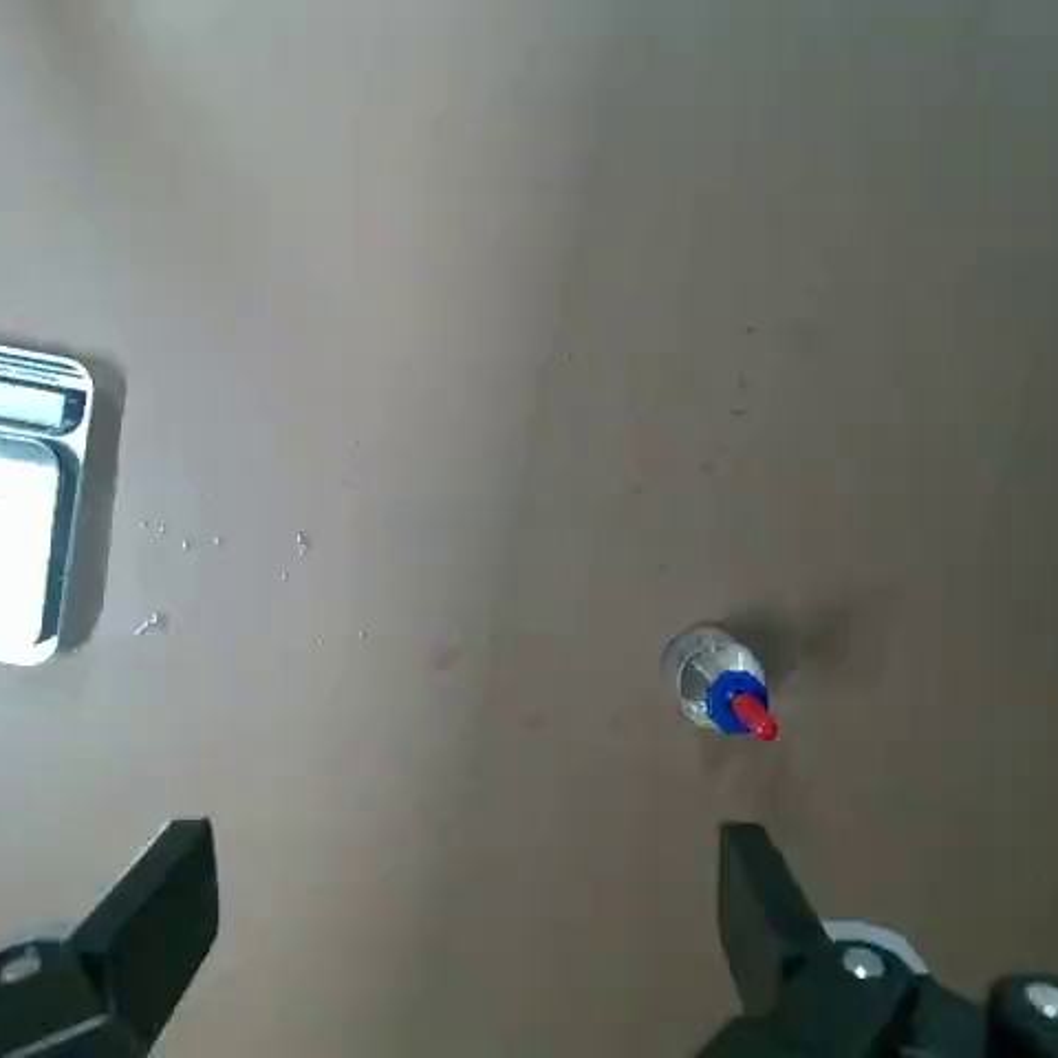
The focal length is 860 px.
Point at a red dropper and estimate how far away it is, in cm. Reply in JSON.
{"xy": [750, 710], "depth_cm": 48.0}
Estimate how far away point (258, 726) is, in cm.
59.2
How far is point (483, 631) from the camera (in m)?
0.591
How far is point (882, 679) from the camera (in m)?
0.601
